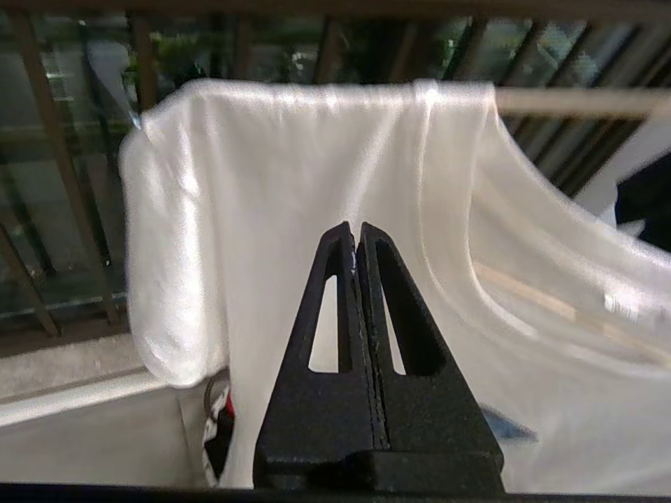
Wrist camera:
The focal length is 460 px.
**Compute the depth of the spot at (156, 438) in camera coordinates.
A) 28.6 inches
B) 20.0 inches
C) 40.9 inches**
C) 40.9 inches

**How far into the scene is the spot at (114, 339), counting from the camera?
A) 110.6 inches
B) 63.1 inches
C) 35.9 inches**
C) 35.9 inches

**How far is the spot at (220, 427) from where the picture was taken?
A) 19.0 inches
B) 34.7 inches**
B) 34.7 inches

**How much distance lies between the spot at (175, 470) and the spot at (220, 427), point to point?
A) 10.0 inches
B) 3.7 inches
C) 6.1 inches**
A) 10.0 inches

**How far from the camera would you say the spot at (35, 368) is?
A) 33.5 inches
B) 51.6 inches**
A) 33.5 inches

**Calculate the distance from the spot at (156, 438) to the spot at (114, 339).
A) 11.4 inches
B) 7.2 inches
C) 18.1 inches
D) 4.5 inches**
A) 11.4 inches

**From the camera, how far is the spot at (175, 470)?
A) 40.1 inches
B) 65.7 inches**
A) 40.1 inches

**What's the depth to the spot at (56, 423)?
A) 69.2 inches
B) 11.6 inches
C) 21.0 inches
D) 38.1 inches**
D) 38.1 inches

